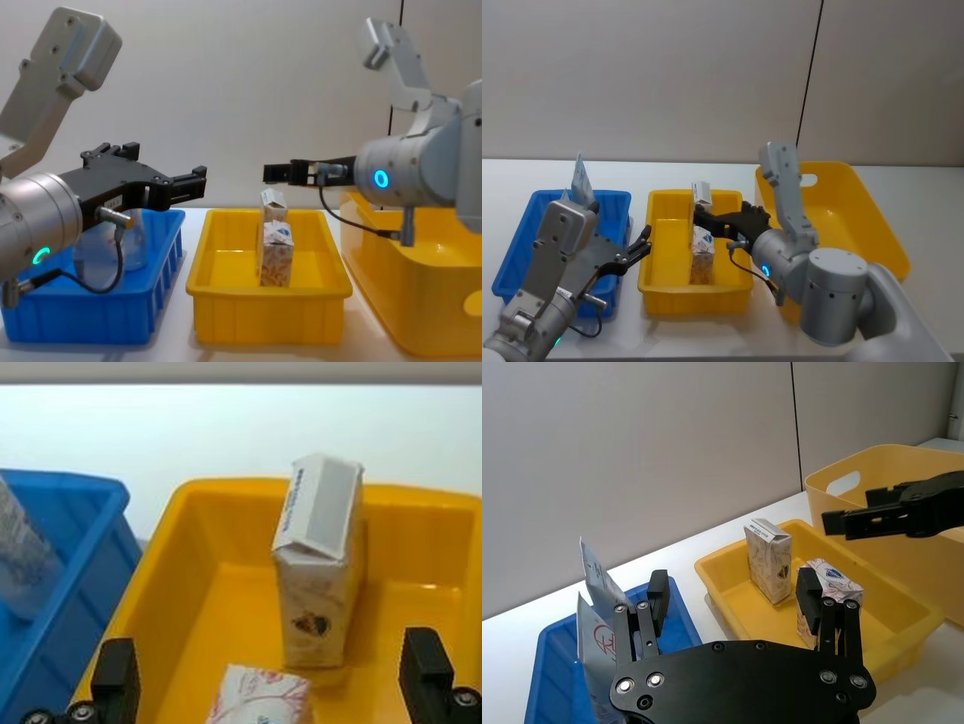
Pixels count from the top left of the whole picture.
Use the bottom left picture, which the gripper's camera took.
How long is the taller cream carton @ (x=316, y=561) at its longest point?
Roughly 11.8 centimetres.

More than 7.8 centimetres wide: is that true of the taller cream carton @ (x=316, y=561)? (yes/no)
no

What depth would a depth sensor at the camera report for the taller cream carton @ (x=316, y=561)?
It's about 27.0 centimetres away.

